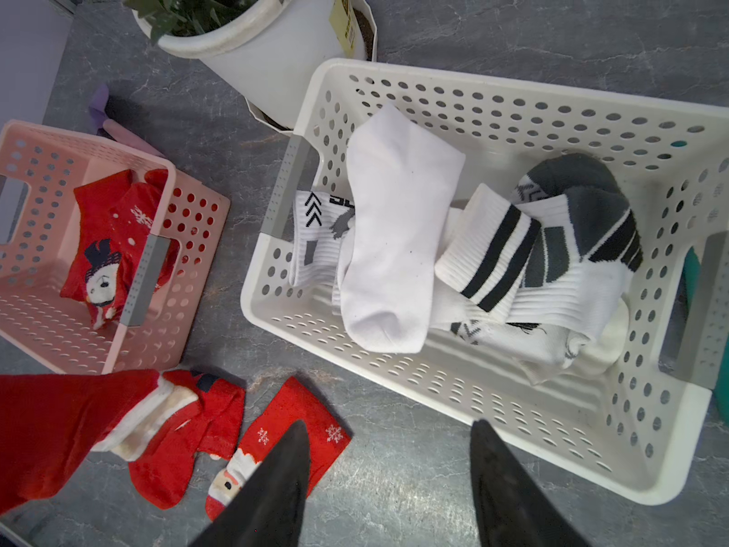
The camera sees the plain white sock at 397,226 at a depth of 22.8 cm.
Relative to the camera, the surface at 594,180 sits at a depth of 20.6 cm.
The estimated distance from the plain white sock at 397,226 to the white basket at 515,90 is 11.7 cm.
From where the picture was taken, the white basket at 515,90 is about 19.6 cm away.
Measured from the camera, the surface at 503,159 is 26.5 cm away.
